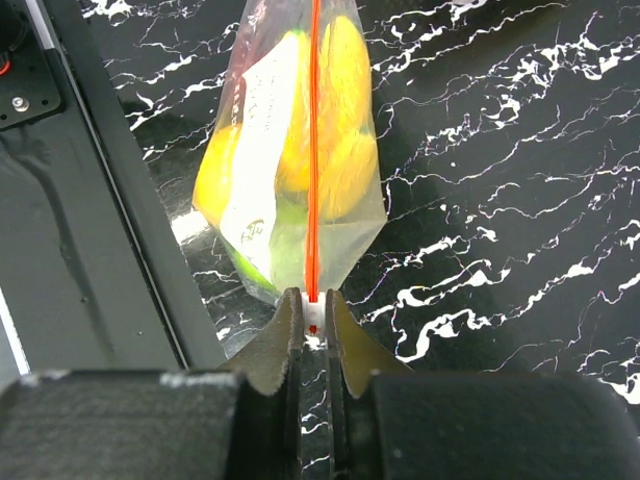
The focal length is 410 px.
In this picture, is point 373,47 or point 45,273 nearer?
point 45,273

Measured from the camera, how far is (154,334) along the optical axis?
372 mm

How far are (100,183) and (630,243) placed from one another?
0.549 m

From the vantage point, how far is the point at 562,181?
1.430 ft

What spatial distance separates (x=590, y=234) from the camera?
427 millimetres

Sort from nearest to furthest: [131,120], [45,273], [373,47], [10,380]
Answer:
[10,380] → [45,273] → [131,120] → [373,47]

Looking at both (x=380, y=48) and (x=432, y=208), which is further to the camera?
(x=380, y=48)

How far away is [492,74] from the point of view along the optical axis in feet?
1.492

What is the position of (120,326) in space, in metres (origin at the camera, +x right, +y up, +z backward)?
(-0.183, -0.079, -0.371)

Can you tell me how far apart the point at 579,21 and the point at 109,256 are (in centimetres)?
58.1

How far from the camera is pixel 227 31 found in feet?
1.441

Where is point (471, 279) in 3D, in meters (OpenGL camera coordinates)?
(0.152, -0.040, -0.407)

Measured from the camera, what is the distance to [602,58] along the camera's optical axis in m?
0.470

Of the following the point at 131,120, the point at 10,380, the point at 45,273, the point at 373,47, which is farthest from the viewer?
the point at 373,47

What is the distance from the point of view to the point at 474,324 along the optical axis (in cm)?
39.9

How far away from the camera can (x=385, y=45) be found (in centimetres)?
45.1

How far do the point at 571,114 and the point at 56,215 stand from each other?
550 mm

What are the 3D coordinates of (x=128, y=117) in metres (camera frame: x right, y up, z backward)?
(-0.194, 0.125, -0.412)

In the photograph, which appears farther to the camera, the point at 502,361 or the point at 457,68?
the point at 457,68

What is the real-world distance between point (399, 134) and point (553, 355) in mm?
271

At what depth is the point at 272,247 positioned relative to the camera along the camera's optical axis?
18.4 cm

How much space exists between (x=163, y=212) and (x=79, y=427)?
1.291ft

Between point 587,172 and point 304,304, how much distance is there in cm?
43.4
